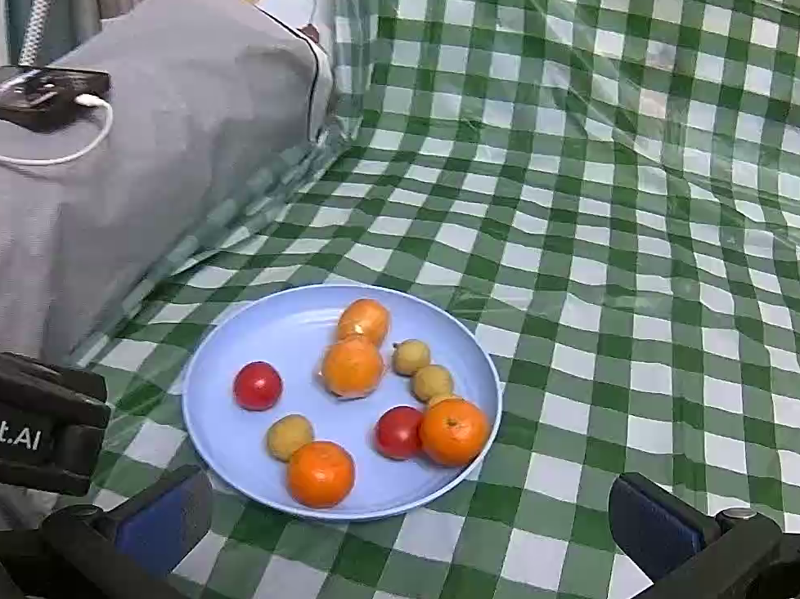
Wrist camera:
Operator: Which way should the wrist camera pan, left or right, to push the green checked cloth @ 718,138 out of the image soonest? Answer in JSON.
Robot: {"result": "left"}
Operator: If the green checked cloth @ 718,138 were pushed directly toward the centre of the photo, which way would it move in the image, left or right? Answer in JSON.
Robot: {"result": "left"}
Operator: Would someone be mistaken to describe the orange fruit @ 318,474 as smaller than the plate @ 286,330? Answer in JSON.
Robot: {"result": "no"}
